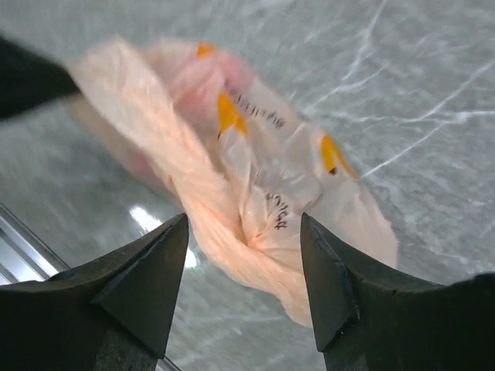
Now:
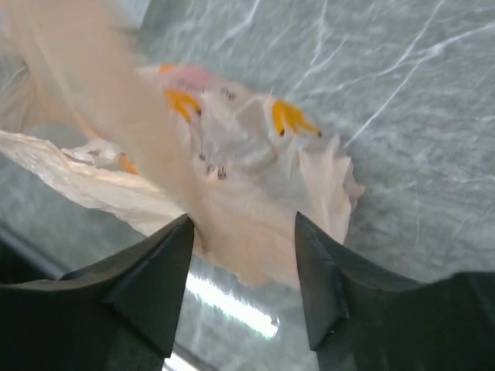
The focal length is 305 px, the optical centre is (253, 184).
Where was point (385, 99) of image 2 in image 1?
[400, 150]
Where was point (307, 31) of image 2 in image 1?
[349, 39]
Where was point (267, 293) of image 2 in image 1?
[235, 303]
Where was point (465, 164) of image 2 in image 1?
[444, 238]
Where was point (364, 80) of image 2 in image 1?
[388, 122]
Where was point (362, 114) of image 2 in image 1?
[374, 157]
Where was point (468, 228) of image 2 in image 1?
hidden
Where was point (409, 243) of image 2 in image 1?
hidden
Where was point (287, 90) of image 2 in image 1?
[309, 100]
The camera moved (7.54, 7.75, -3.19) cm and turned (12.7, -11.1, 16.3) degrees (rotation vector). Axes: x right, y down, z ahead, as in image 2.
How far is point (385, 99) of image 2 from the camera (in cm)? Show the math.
Same point in image 1: (400, 150)
Lens distortion: small
Corrected for the turn = (400, 150) rotated by (-12.7, 11.1, -16.3) degrees = (469, 164)
Parallax in x = 469 - 385 = 84 px
Pixels from centre = 469 - 253 = 216 px
Depth = (focal length * move right - pixels from centre * move ahead) / parallax = (305 * 7.54 - 216 * (-3.19)) / 84 = (2299.7 - (-689.04)) / 84 = 2988.74 / 84 = 35.6 cm
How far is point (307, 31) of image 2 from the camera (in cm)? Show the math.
Same point in image 1: (349, 39)
Lens distortion: small
Corrected for the turn = (349, 39) rotated by (-12.7, 11.1, -16.3) degrees = (371, 80)
Parallax in x = 371 - 307 = 64 px
Pixels from centre = 371 - 253 = 118 px
Depth = (focal length * move right - pixels from centre * move ahead) / parallax = (305 * 7.54 - 118 * (-3.19)) / 64 = (2299.7 - (-376.42)) / 64 = 2676.12 / 64 = 41.8 cm
